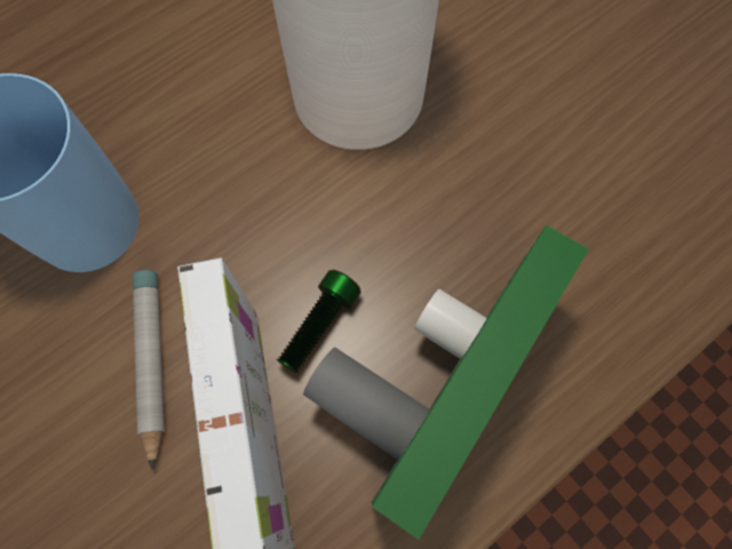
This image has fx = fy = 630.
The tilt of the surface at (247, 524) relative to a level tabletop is 0°.
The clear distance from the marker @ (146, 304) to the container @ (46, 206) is 2 cm.
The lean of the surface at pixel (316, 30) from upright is 0°.
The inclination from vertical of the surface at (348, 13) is 0°.
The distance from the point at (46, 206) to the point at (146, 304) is 9 cm.
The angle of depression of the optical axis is 71°.
